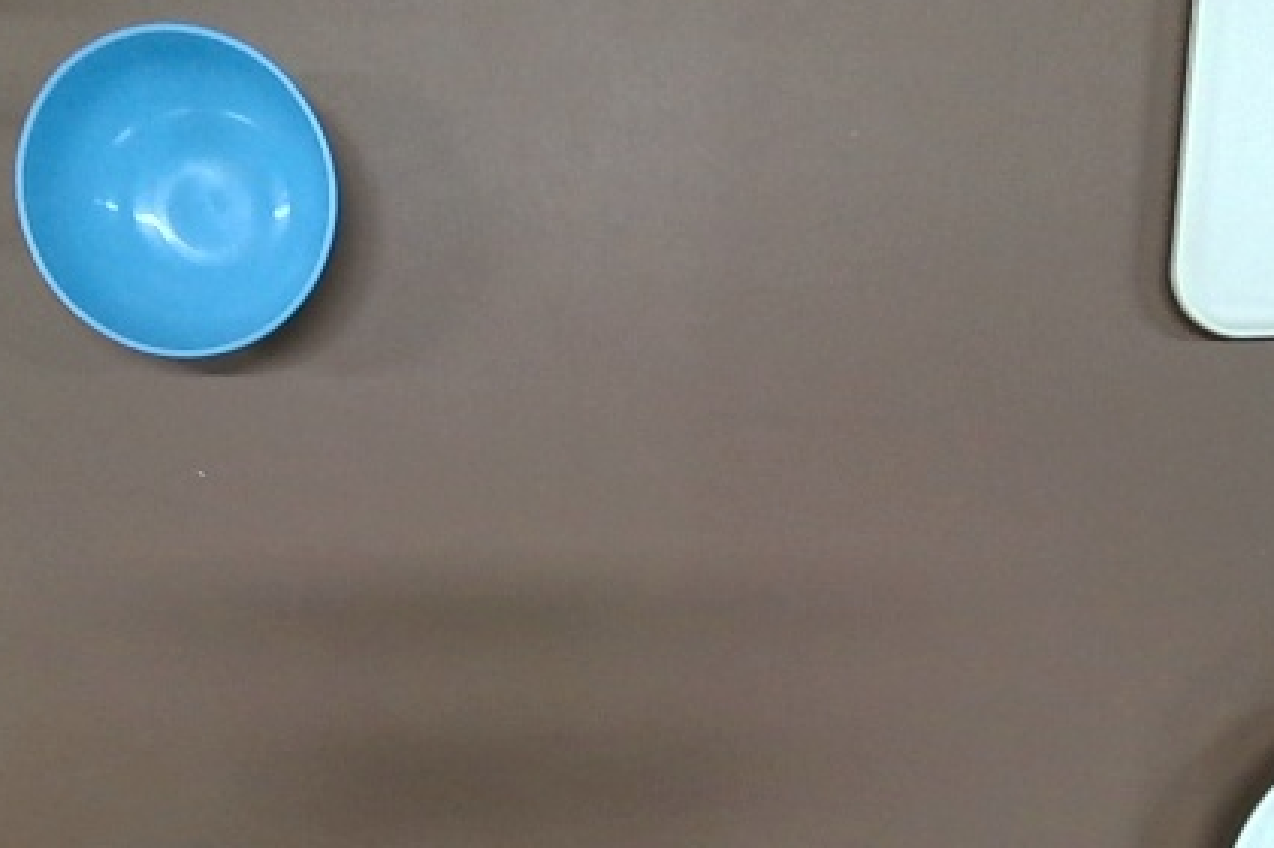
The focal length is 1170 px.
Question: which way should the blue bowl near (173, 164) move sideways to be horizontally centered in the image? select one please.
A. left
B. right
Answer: B

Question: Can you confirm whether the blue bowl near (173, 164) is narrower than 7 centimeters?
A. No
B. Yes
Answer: A

